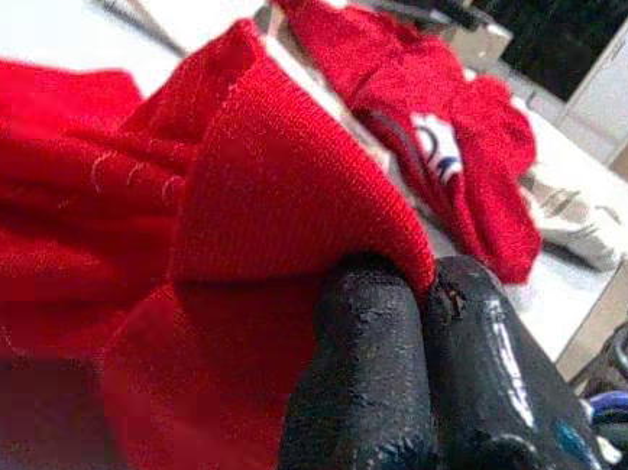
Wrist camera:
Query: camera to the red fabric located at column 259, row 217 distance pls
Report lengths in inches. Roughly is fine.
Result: Around 4 inches
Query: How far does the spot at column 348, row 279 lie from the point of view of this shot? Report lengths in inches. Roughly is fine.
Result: Around 3 inches
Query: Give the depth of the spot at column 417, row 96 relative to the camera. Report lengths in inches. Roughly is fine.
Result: Around 20 inches
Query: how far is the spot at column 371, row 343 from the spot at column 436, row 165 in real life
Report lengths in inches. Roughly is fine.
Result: Around 16 inches
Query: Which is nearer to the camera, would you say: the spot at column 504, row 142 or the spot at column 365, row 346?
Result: The spot at column 365, row 346
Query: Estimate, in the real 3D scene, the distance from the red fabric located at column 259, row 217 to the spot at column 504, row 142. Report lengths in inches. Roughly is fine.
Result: Around 18 inches
